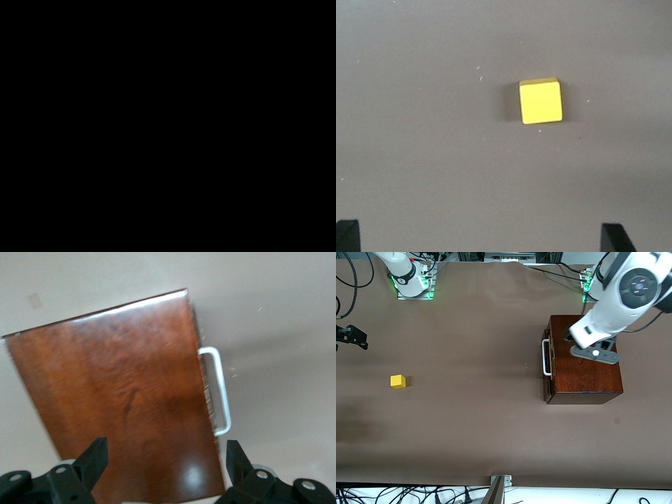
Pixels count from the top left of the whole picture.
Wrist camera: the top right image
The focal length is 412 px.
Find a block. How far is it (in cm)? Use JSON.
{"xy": [542, 102], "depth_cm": 50.8}
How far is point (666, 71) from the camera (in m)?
0.550
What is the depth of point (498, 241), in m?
0.592
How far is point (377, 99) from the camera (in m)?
0.565
